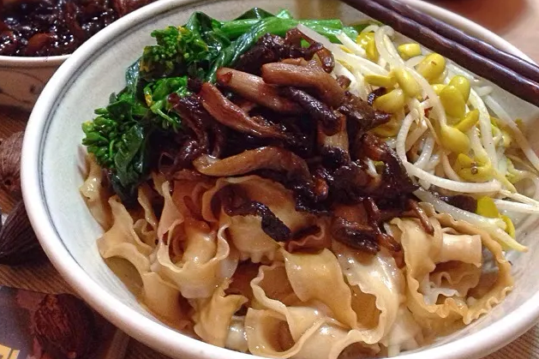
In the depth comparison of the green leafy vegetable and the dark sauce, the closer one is the green leafy vegetable.
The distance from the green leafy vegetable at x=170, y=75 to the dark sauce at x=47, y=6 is 12 cm.
